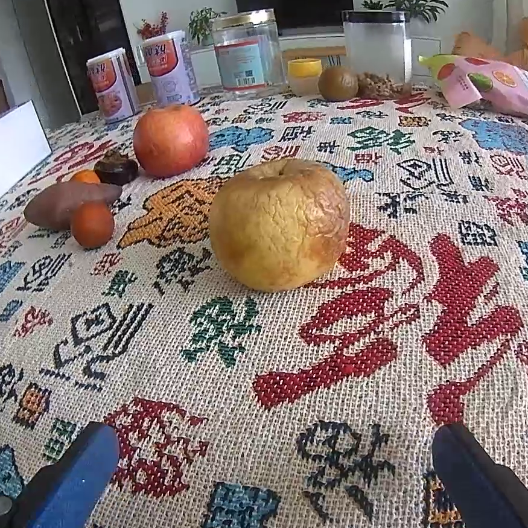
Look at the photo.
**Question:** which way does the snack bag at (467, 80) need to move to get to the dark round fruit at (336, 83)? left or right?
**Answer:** Left

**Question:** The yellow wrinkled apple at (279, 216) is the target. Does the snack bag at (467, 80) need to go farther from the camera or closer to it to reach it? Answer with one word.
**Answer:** Closer

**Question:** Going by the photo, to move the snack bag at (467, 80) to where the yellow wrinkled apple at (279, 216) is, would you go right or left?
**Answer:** Left

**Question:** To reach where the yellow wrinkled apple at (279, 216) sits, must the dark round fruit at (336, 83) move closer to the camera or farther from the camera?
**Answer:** Closer

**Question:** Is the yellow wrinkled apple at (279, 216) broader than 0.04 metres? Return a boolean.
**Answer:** True

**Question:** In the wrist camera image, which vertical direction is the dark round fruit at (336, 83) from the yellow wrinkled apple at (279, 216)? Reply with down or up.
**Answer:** Up

